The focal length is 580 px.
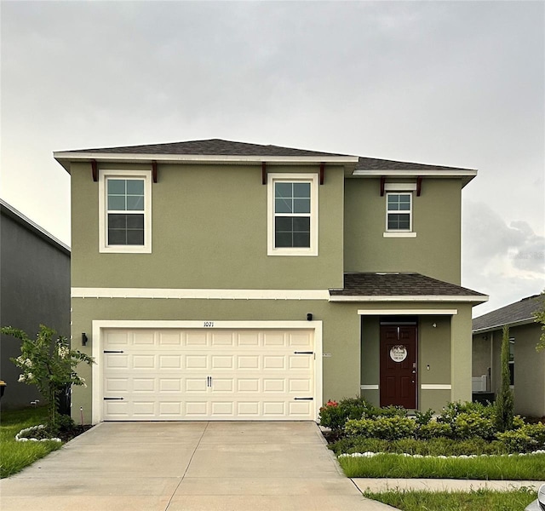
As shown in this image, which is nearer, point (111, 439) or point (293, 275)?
point (111, 439)

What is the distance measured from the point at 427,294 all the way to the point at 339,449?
15.5ft

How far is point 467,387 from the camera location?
1319 cm

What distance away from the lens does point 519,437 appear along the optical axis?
9.99 metres

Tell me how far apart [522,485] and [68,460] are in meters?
7.19

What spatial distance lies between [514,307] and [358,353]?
30.0 feet

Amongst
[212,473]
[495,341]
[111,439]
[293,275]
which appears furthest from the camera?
[495,341]

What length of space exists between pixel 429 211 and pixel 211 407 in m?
7.54

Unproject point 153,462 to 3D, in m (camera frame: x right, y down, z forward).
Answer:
(-1.98, 3.45, 9.73)

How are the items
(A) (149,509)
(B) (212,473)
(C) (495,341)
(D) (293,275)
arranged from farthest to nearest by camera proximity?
(C) (495,341) > (D) (293,275) > (B) (212,473) > (A) (149,509)

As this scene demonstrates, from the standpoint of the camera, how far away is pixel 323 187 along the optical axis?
1381 cm

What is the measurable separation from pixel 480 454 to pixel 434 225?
276 inches

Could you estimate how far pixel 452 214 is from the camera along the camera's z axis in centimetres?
1549

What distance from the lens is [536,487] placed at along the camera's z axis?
8000 mm

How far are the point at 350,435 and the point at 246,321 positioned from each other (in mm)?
3807

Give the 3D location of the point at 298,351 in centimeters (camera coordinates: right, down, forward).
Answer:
(61, 227, 1377)

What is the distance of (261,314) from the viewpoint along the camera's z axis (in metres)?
13.7

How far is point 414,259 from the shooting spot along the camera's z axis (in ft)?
50.4

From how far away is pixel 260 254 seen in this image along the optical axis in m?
13.8

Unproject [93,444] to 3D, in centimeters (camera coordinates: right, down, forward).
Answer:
(-343, 362, 1113)

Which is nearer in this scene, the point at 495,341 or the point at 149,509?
the point at 149,509

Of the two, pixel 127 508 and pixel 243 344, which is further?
pixel 243 344

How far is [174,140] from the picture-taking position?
1845 centimetres
